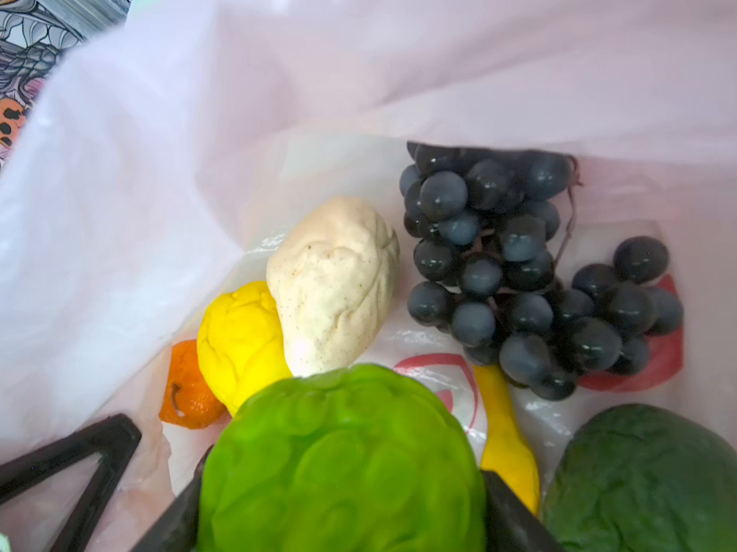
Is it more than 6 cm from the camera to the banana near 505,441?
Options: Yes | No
Yes
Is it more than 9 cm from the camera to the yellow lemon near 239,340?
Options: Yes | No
Yes
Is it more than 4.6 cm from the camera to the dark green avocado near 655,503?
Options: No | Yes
Yes
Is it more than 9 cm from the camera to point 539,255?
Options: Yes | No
Yes
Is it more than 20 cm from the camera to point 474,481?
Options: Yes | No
No
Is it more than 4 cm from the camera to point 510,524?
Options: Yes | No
Yes
